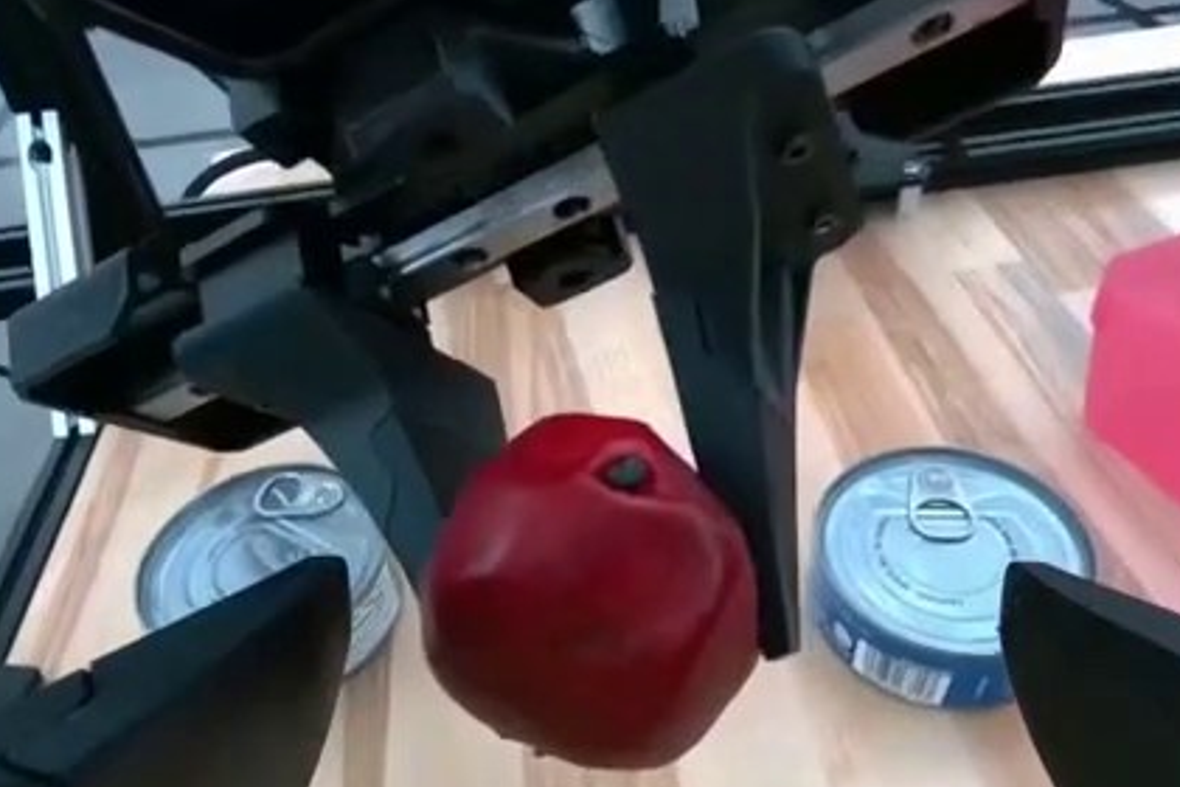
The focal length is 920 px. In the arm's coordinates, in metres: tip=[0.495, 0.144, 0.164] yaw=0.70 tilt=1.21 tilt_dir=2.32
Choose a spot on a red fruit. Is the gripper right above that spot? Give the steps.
Red fruit: at (591, 625)
Going straight down, the gripper lands at: (680, 596)
Error right in the image ≈ -0.010 m
Error up in the image ≈ -0.009 m
Image right, in the arm's axes = (cos(yaw), sin(yaw)) = (cos(0.70), sin(0.70)) = (0.765, 0.644)
Image up, in the arm's axes = (-sin(yaw), cos(yaw)) = (-0.644, 0.765)
Move = error right × image right + error up × image up = -0.010 × (0.765, 0.644) + (-0.009) × (-0.644, 0.765) = (-0.002, -0.013) m
Goal = tip + move = (0.495, 0.144) + (-0.002, -0.013) = (0.493, 0.131) m
Distance to move = √((-0.002)² + (-0.013)²) = 0.013 m
Lined up (within 0.02 m)? 0.013 < 0.02, so yes
